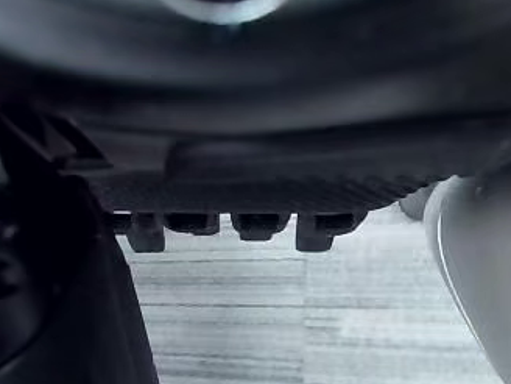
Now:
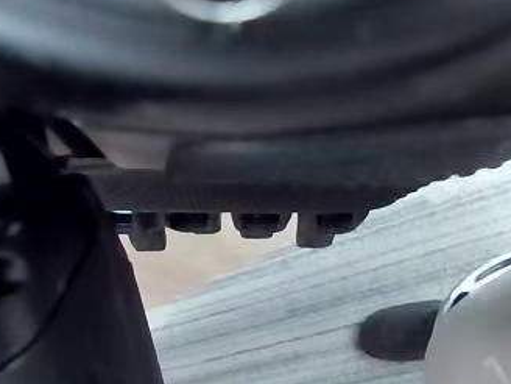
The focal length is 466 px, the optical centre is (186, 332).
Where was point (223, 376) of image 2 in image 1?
hidden
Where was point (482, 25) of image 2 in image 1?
on the gripper
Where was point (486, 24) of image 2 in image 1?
on the gripper
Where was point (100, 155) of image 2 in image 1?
on the gripper
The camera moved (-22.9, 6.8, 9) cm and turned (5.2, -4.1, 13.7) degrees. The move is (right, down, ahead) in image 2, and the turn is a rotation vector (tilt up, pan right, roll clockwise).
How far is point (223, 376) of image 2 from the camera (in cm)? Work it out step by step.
In image 1: hidden, so can't triangulate
Depth ≈ 59.0 cm
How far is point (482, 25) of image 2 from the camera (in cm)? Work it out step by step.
In image 1: it moves with the camera, so can't triangulate
Depth ≈ 4.3 cm
